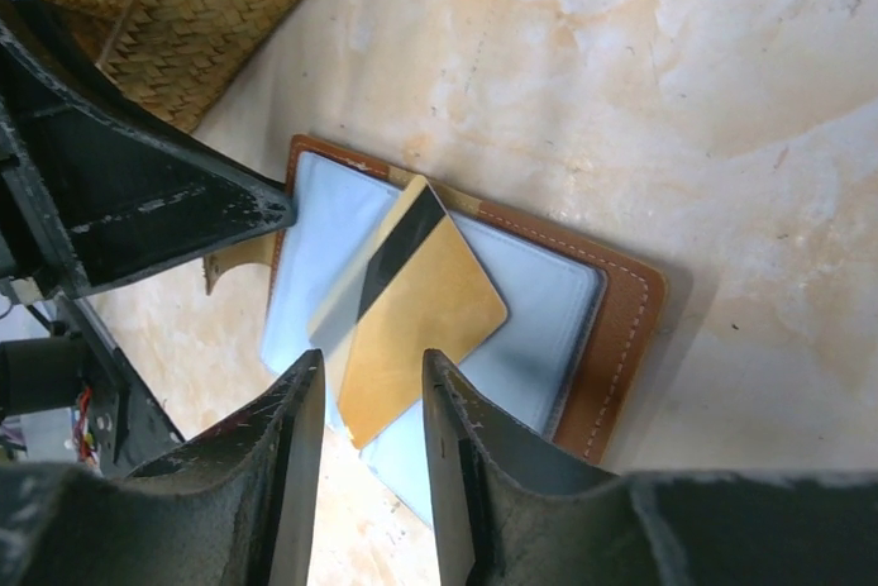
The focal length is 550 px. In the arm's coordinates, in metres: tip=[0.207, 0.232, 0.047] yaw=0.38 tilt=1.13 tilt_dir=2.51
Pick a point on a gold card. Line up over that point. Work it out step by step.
Gold card: pixel (413, 300)
Going straight down, the gripper lands at: (462, 351)
Error right in the image ≈ -0.011 m
Error up in the image ≈ 0.016 m
Image right, in the arm's axes = (cos(yaw), sin(yaw)) = (cos(0.38), sin(0.38)) = (0.929, 0.371)
Image up, in the arm's axes = (-sin(yaw), cos(yaw)) = (-0.371, 0.929)
Move = error right × image right + error up × image up = -0.011 × (0.929, 0.371) + 0.016 × (-0.371, 0.929) = (-0.016, 0.011) m
New position = tip + move = (0.207, 0.232) + (-0.016, 0.011) = (0.191, 0.243) m
Distance to move = √((-0.016)² + 0.011²) = 0.019 m
Lined up already (within 0.02 m)? 0.019 < 0.02, so yes
